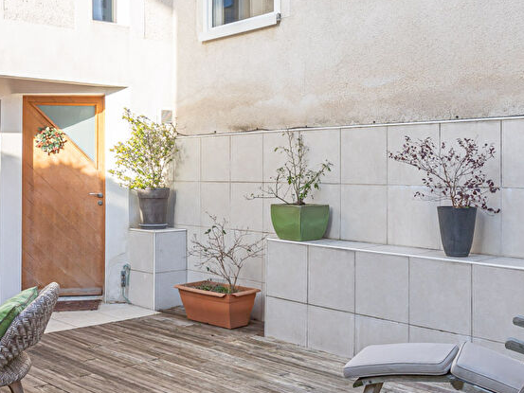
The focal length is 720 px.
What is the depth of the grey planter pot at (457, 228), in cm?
460.5
